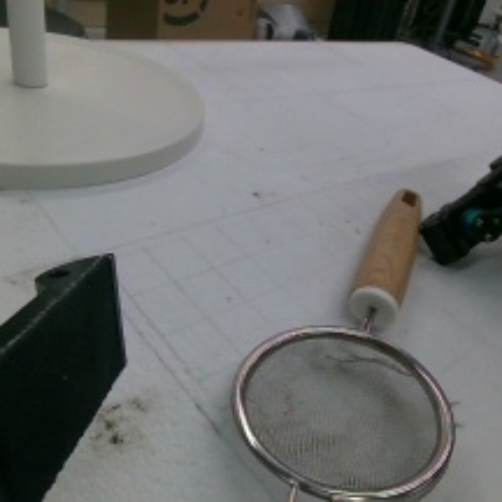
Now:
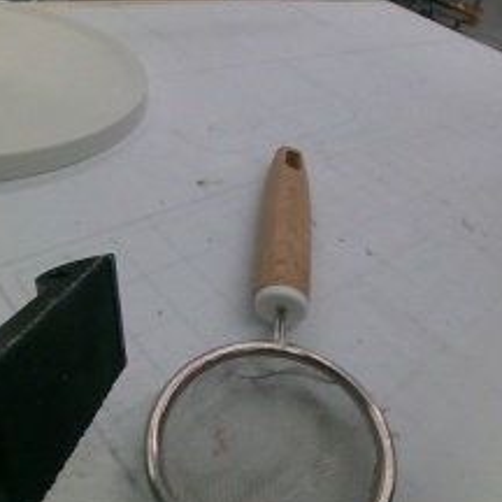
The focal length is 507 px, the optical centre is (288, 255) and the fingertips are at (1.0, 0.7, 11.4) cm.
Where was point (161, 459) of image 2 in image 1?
[245, 413]
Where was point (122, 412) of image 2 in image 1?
[202, 376]
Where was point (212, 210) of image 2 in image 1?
[268, 217]
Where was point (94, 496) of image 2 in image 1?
[185, 440]
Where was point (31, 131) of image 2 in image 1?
[109, 145]
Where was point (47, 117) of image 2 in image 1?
[122, 134]
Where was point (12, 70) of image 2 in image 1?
[90, 96]
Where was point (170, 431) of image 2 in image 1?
[252, 392]
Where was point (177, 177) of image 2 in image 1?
[235, 189]
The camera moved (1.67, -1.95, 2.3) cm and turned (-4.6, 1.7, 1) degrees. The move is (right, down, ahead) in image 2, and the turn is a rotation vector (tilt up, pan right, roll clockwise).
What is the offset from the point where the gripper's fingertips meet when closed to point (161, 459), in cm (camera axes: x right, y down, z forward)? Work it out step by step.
Match in image 1: (245, 413)
Lens distortion: small
Corrected for the turn = (245, 413) rotated by (4.6, -1.7, -1) degrees = (233, 371)
Shift in y = 371 - 459 = -88 px
Pixels from centre = 371 - 255 = 116 px
Depth = (focal length * move down - pixels from centre * move ahead) / shift = (507 * (-1.95) - 116 * 2.3) / (-88) = (-988.65 - 266.8) / (-88) = -1255.45 / (-88) = 14.3 cm
Right of the camera = (x - centre x) * depth / focal length = (161 - 288) * 14.3 / 507 = -3.6 cm
Down from the camera = (y - centre y) * depth / focal length = (459 - 255) * 14.3 / 507 = 5.8 cm
From the fingertips = (right, down, depth) - fingertips = (-3.6, 5.8, 14.3) - (1.0, 0.7, 11.4) = (-4.6, 5.1, 2.9) cm
If I closed now, would that point be between the fingertips? no
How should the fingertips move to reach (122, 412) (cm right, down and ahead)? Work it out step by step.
Match in image 1: (202, 376)
Lens distortion: small
Corrected for the turn = (202, 376) rotated by (4.6, -1.7, -1) degrees = (190, 336)
Shift in y = 336 - 412 = -76 px
Pixels from centre = 336 - 255 = 81 px
Depth = (focal length * move down - pixels from centre * move ahead) / shift = (507 * (-1.95) - 81 * 2.3) / (-76) = (-988.65 - 186.3) / (-76) = -1174.95 / (-76) = 15.5 cm
Right of the camera = (x - centre x) * depth / focal length = (122 - 288) * 15.5 / 507 = -5.1 cm
Down from the camera = (y - centre y) * depth / focal length = (412 - 255) * 15.5 / 507 = 4.8 cm
From the fingertips = (right, down, depth) - fingertips = (-5.1, 4.8, 15.5) - (1.0, 0.7, 11.4) = (-6.1, 4.1, 4.1) cm
If I closed now, would that point be between the fingertips? no
